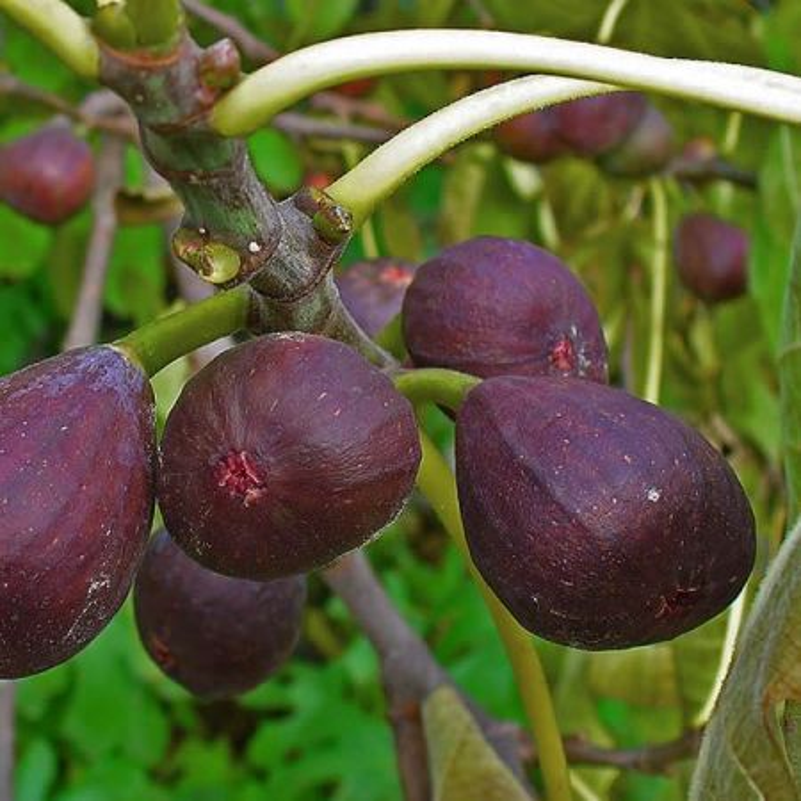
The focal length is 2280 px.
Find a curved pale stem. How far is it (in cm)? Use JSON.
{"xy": [447, 137], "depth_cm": 35.3}
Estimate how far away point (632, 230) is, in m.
0.803
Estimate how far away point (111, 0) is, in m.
0.324
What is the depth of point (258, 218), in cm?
34.2
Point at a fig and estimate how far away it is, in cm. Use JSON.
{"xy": [598, 511], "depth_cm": 36.2}
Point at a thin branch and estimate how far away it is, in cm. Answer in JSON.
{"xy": [98, 246], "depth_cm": 63.5}
